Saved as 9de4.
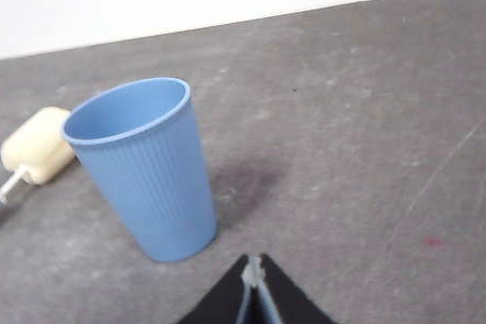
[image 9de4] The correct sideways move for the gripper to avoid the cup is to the right.
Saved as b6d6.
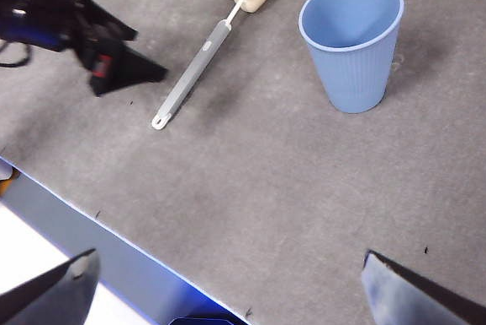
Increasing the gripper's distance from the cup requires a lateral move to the left.
